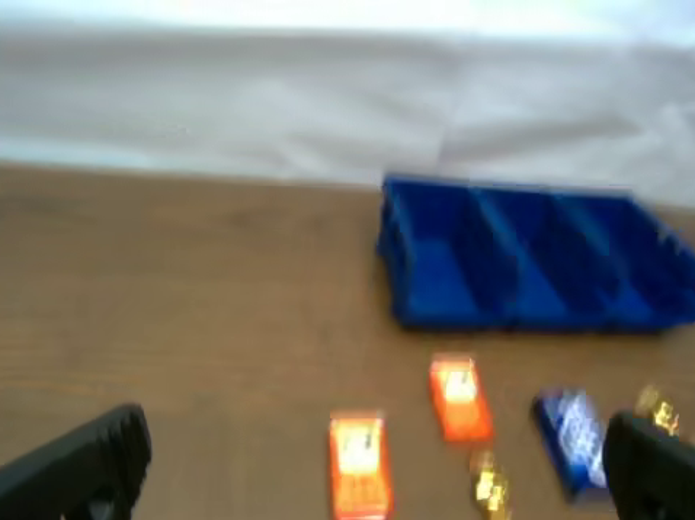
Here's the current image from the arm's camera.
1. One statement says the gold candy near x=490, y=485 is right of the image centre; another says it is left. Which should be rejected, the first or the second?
The second.
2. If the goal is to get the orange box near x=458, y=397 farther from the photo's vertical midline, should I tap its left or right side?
Left.
